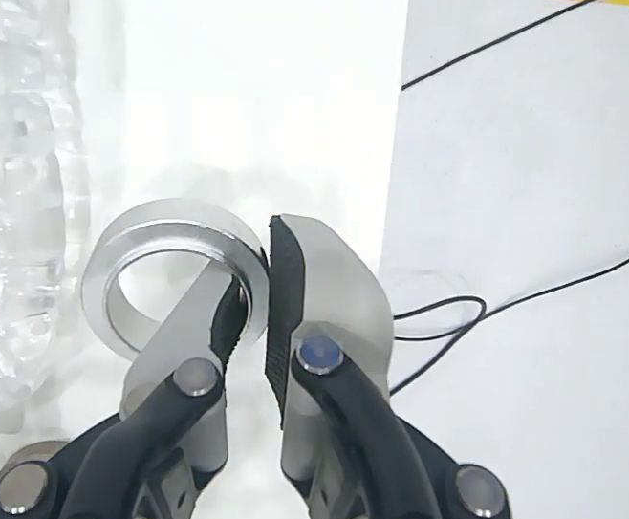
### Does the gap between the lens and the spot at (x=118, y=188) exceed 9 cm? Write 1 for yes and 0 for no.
1

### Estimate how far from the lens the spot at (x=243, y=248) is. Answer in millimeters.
It's about 115 mm away.

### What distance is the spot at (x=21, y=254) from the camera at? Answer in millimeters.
The camera is 119 mm from the spot at (x=21, y=254).

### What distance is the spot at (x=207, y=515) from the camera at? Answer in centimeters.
18.6 cm, roughly.

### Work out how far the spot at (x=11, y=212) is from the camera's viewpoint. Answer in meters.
Estimated at 0.113 m.

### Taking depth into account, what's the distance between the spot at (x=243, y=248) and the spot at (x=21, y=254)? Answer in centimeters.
~6.1 cm

